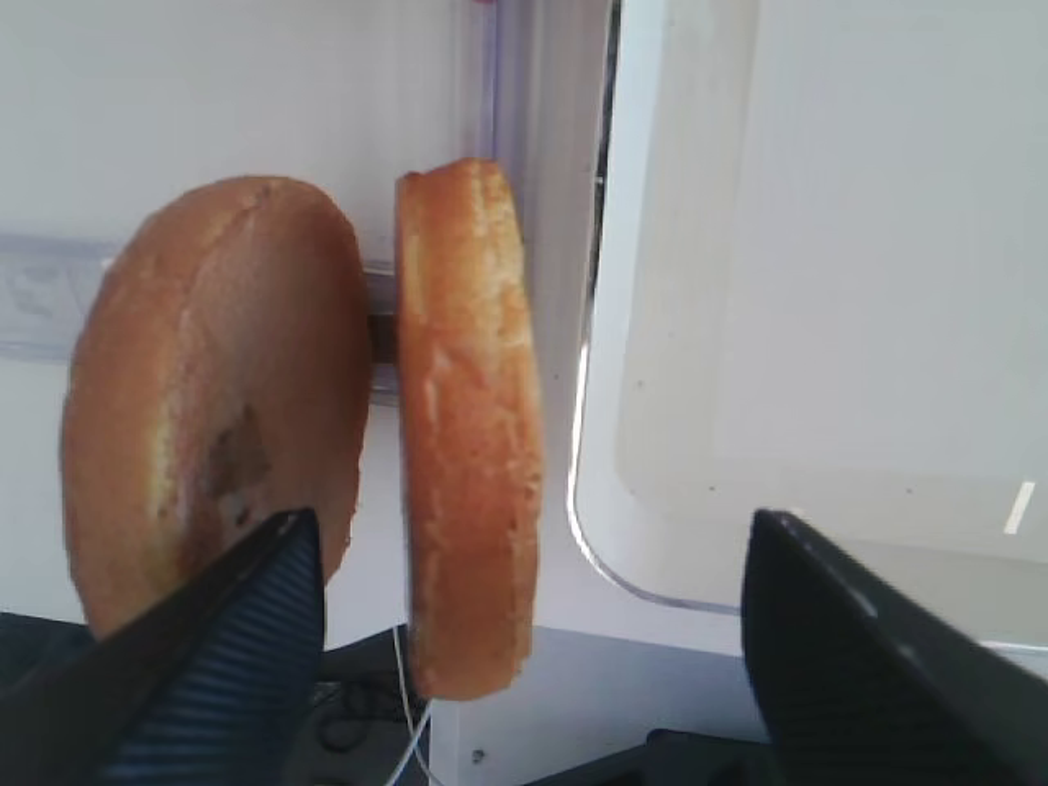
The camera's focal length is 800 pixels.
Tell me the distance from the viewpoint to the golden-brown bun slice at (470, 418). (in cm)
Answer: I'd say 10.6 cm.
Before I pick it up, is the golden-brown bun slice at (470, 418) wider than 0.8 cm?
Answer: yes
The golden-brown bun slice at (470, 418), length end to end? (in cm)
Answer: I'd guess 8.5 cm.
